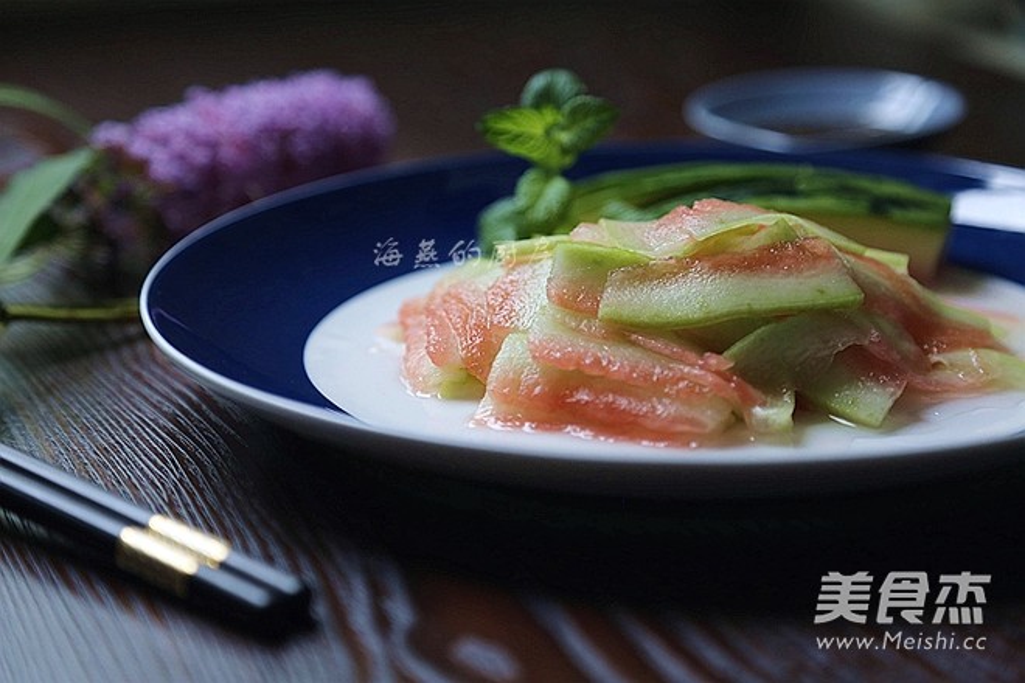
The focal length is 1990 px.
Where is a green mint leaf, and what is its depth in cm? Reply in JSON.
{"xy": [525, 134], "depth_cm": 47.7}
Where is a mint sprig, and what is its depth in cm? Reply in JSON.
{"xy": [547, 151], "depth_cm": 48.0}
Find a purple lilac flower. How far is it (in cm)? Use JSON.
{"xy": [249, 142], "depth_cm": 54.9}
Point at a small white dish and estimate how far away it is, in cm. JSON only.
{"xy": [823, 109], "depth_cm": 69.7}
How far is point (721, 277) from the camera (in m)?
0.394
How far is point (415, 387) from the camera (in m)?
0.410
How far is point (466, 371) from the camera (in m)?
0.406
